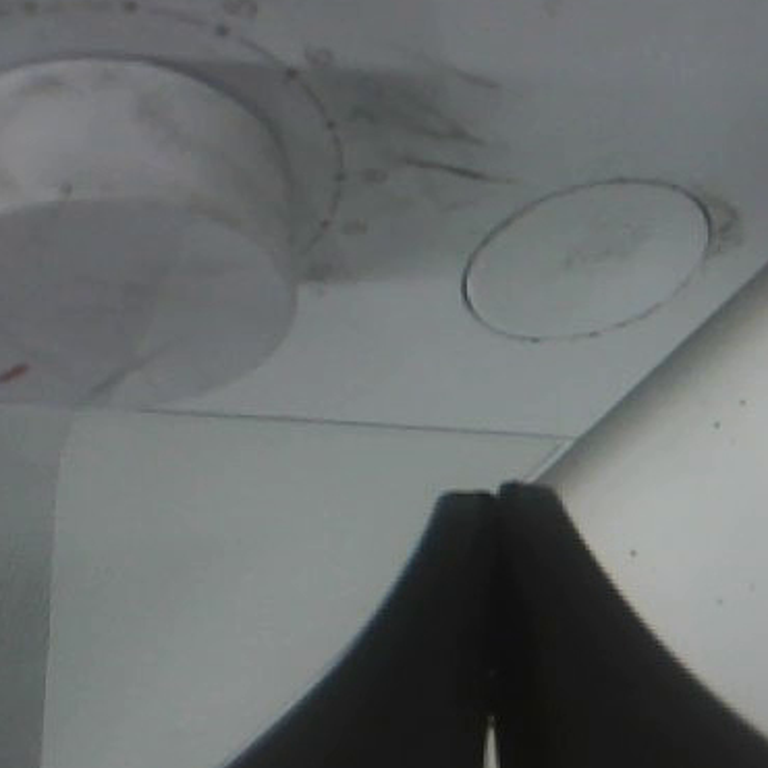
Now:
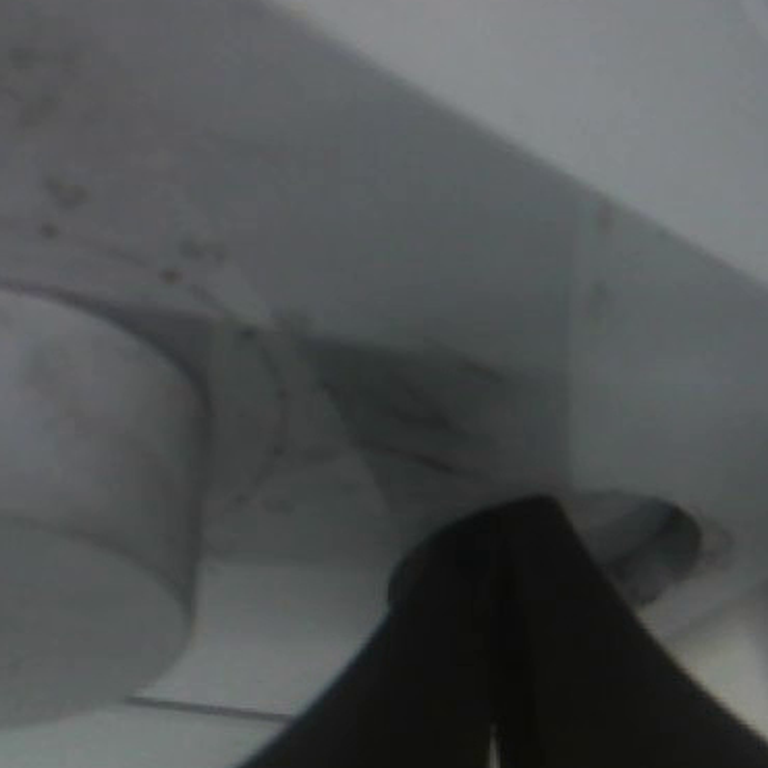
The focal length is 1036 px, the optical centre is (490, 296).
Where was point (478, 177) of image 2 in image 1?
out of view
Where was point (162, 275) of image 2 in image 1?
[217, 30]
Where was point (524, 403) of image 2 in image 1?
[520, 104]
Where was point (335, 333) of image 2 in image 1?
[355, 61]
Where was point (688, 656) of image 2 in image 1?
[742, 344]
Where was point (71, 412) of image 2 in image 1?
[175, 135]
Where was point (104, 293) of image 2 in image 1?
[180, 53]
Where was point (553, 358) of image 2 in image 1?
[531, 58]
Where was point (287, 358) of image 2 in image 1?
[325, 89]
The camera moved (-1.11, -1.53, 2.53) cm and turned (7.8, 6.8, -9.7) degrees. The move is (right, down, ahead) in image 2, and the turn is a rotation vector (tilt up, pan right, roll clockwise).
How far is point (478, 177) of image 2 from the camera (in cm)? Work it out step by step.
In image 1: out of view, so can't triangulate
Depth by eye ≈ 7.1 cm
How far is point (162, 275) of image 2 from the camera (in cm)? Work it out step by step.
In image 1: (217, 30)
Lens distortion: small
Corrected for the turn = (217, 30) rotated by (-7.8, -6.8, 9.7) degrees = (129, 116)
Shift in y = 116 - 275 = -159 px
Pixels from centre = 116 - 296 = -180 px
Depth = (focal length · move down - pixels from centre · move ahead) / shift = (1036 · (-1.53) - (-180) · 2.53) / (-159) = (-1585.08 - (-455.4)) / (-159) = -1129.68 / (-159) = 7.1 cm
